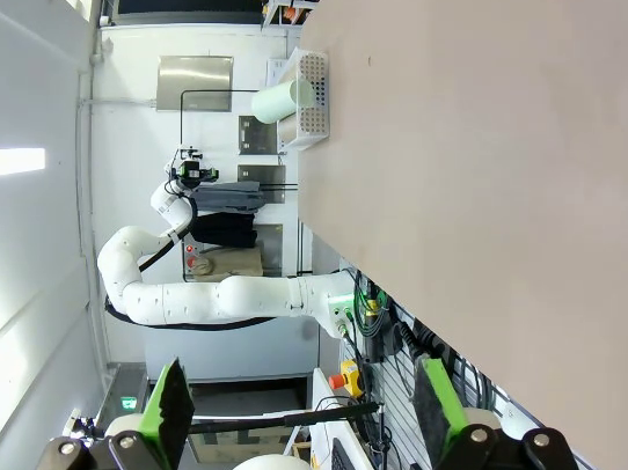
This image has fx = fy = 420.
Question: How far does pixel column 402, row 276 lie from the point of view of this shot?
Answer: around 56.0 centimeters

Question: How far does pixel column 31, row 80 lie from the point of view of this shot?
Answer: around 226.8 centimeters

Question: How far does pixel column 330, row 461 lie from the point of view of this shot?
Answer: around 120.9 centimeters

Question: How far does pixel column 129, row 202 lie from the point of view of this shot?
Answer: around 373.4 centimeters

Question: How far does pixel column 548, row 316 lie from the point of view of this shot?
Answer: around 29.0 centimeters

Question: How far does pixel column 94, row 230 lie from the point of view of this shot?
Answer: around 366.7 centimeters

